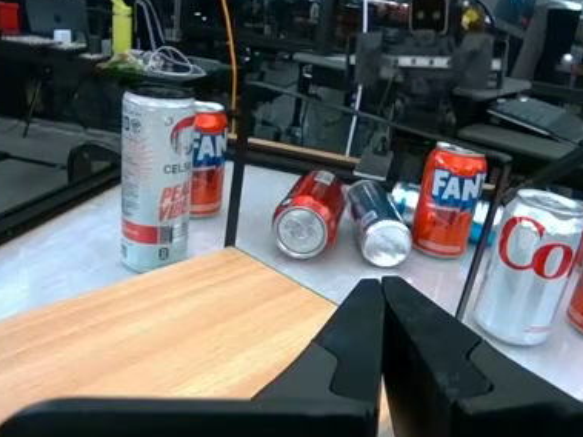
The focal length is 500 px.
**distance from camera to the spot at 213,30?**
330.0 centimetres.

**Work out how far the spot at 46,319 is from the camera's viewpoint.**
29.5 centimetres.

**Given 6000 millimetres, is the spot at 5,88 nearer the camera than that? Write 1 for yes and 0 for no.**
1

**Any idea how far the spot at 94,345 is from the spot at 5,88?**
385.4 centimetres.

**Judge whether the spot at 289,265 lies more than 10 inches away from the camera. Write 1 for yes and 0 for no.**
1

